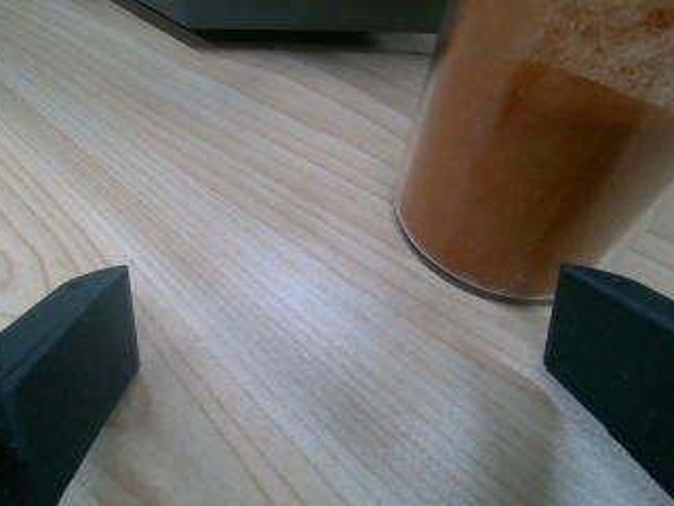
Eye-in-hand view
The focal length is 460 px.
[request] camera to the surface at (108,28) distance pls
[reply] Somewhere near 19.7 cm.
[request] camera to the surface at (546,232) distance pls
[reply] Somewhere near 10.8 cm.
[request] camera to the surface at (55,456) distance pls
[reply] Somewhere near 6.0 cm.
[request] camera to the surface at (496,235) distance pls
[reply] Somewhere near 11.2 cm.
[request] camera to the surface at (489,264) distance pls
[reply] Somewhere near 11.9 cm.
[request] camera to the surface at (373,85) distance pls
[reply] Somewhere near 19.1 cm.
